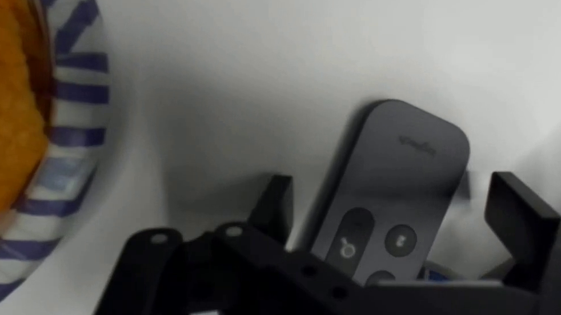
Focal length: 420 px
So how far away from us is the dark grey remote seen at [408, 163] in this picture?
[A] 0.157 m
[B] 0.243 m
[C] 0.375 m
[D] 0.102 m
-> A
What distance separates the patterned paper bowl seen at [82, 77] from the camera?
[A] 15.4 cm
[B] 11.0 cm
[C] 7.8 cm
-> B
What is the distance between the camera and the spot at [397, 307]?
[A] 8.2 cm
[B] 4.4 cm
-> A
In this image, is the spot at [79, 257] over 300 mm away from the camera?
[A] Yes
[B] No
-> B
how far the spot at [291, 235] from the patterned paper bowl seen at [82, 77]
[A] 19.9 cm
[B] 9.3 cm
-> B
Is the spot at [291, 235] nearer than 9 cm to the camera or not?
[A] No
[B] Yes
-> A
